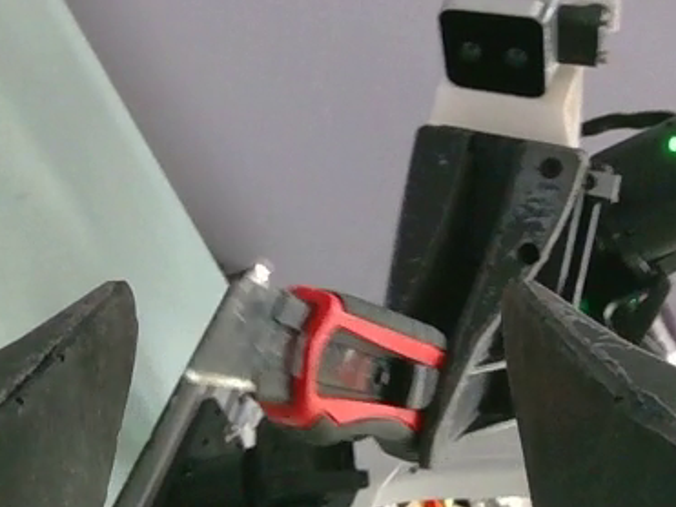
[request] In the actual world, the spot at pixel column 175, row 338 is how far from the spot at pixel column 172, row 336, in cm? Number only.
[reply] 0.9
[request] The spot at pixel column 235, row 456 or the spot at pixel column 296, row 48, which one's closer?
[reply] spot at pixel column 235, row 456
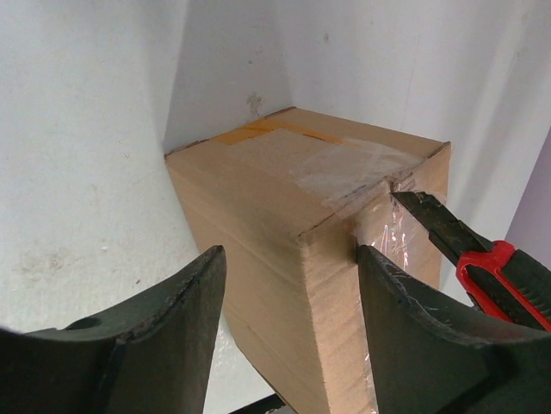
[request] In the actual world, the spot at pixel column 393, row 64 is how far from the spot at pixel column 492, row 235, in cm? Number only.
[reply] 44.3
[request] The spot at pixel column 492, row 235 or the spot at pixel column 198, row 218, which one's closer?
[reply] spot at pixel column 198, row 218
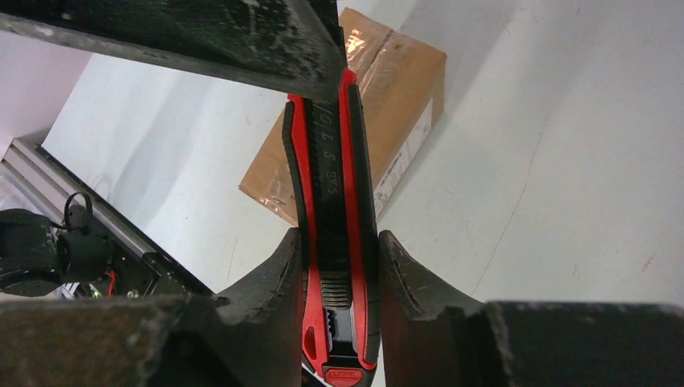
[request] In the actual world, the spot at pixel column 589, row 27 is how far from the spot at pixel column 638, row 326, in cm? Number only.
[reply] 41.6
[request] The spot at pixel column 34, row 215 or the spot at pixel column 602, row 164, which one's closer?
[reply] spot at pixel column 602, row 164
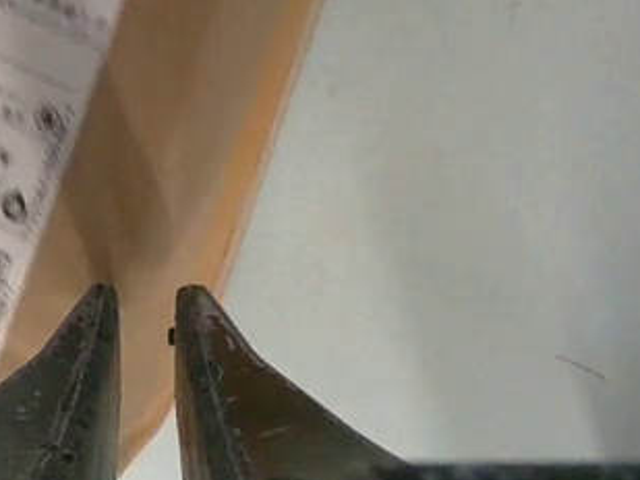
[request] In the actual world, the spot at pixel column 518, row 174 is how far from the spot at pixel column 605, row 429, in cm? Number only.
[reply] 7.2
